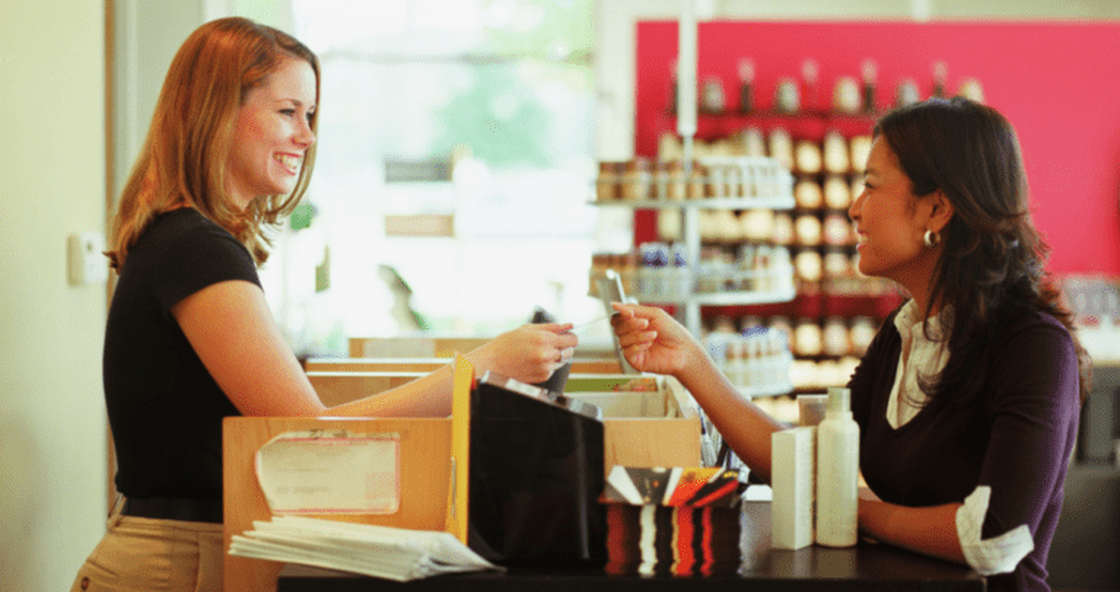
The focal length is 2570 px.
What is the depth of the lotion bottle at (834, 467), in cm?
294.4
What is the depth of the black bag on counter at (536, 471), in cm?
287.6
